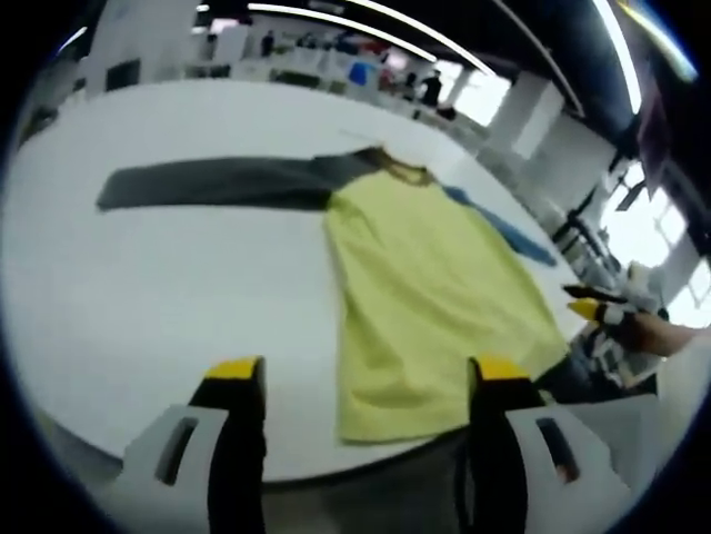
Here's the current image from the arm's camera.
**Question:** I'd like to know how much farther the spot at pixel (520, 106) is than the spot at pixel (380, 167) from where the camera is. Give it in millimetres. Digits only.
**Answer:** 2546

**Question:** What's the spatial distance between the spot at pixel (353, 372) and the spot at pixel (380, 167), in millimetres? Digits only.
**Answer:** 348

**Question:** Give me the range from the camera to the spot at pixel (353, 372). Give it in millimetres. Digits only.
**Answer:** 152

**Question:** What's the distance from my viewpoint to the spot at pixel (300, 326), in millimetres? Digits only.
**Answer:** 164

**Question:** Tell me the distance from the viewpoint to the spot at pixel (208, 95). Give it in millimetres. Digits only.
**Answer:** 457

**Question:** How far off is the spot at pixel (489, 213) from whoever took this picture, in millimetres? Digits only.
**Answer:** 489

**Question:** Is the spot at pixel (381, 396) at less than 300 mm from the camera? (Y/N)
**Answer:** Y

